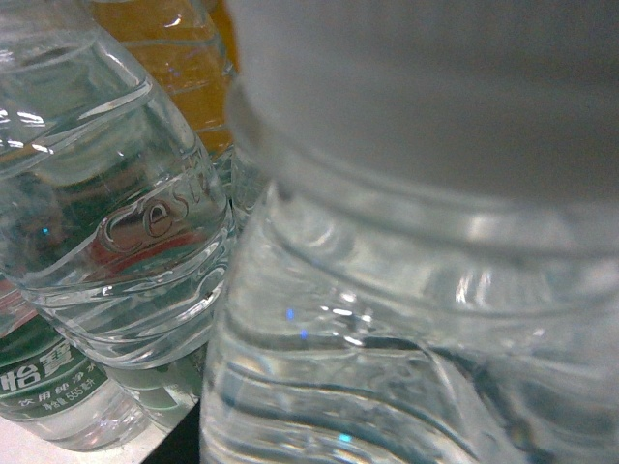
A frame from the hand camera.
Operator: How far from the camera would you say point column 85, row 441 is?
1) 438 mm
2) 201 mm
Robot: 2
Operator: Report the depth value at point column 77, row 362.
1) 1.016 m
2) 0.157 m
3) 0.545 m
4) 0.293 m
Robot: 2
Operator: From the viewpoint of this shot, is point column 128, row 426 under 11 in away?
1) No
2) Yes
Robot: 2
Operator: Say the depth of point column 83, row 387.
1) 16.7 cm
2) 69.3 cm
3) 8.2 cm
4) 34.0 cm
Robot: 1
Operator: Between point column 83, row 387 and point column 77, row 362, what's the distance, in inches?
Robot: 0.7 in.
